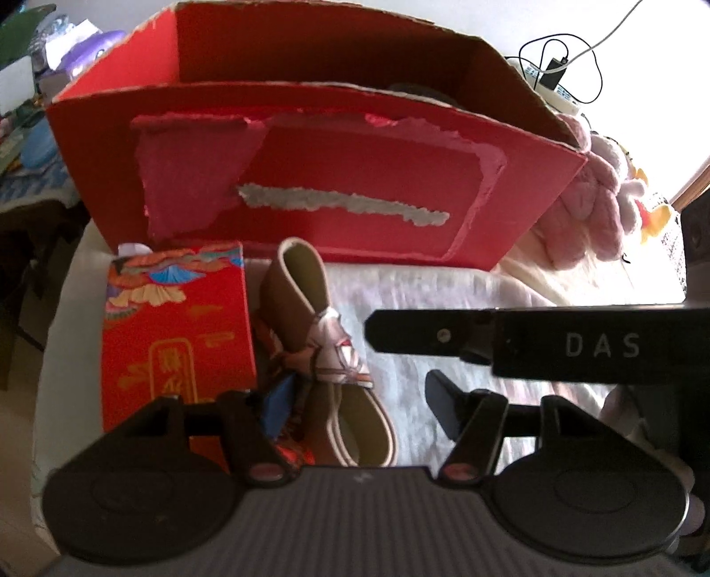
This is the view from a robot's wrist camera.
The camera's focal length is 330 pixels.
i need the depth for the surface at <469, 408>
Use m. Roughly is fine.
About 0.10 m

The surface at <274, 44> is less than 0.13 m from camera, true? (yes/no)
No

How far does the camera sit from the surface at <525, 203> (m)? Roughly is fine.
About 0.19 m

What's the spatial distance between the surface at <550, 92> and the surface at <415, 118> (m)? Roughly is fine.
About 0.65 m

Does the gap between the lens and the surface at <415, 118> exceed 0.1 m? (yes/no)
Yes

